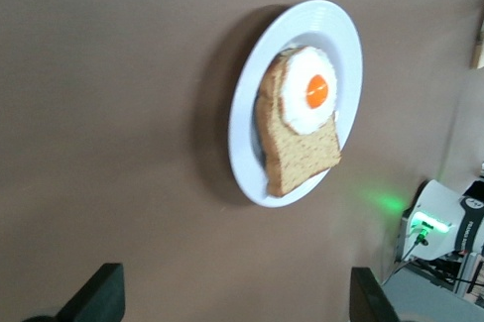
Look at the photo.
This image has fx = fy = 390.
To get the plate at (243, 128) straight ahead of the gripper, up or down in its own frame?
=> up
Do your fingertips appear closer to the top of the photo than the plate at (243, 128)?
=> no
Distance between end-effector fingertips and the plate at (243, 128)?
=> ~0.202 metres
